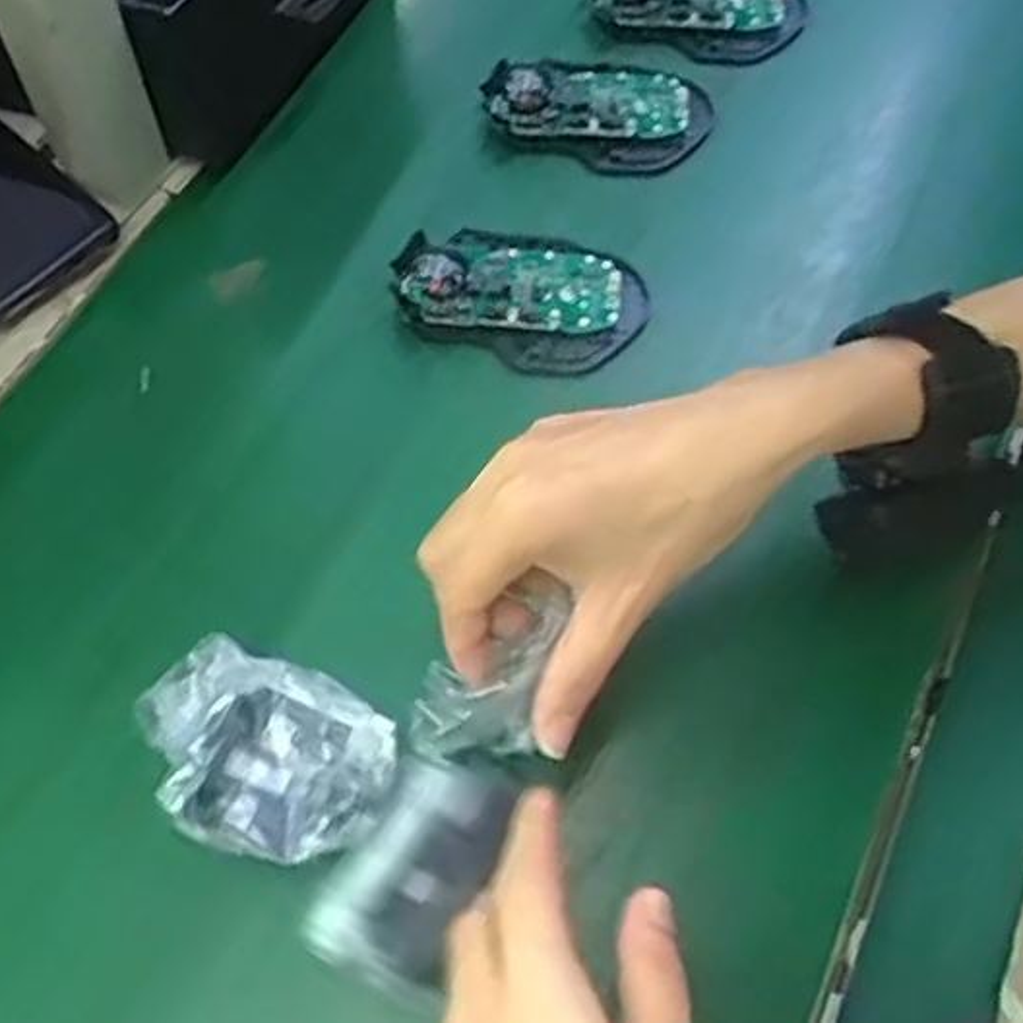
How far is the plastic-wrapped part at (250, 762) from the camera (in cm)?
38.7
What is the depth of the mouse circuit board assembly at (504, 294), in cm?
51.2
